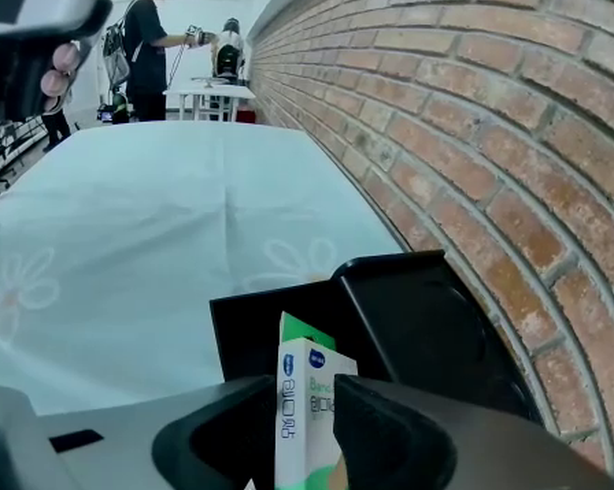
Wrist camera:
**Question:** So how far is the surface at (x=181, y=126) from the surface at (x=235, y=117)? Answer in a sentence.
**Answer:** Measured point to point, the surface at (x=181, y=126) and the surface at (x=235, y=117) are 92.8 cm apart.

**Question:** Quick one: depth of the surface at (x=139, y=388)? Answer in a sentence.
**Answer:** The picture puts the surface at (x=139, y=388) at a depth of 10.6 cm.

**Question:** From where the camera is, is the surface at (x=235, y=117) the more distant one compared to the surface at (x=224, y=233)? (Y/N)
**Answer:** Y

